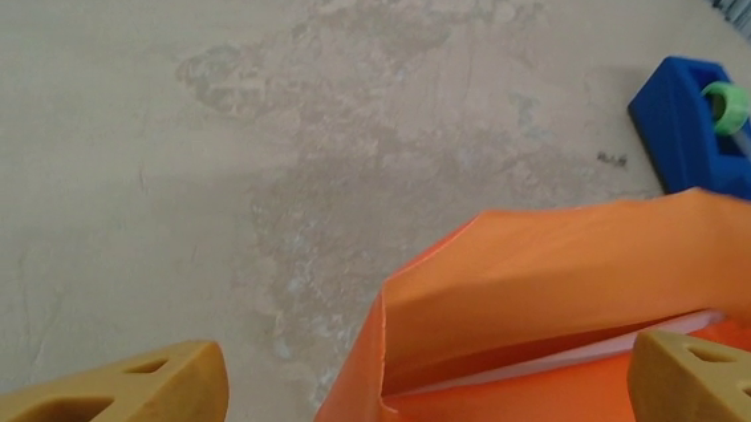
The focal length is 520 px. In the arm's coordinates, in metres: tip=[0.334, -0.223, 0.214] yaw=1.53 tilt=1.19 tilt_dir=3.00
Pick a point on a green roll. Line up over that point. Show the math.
Green roll: at (722, 104)
Where the gripper would land: below the image
Gap right in the image ≈ 0.280 m
Gap up in the image ≈ 0.279 m
Image right, in the arm's axes = (cos(yaw), sin(yaw)) = (cos(1.53), sin(1.53)) = (0.041, 0.999)
Image up, in the arm's axes = (-sin(yaw), cos(yaw)) = (-0.999, 0.041)
Move = gap right × image right + gap up × image up = 0.280 × (0.041, 0.999) + 0.279 × (-0.999, 0.041) = (-0.267, 0.291) m
Target = tip + move = (0.334, -0.223) + (-0.267, 0.291) = (0.067, 0.068) m
Length of the move = √((-0.267)² + 0.291²) = 0.395 m
Lined up before the move (within 0.02 m)? 0.395 ≥ 0.02, so no
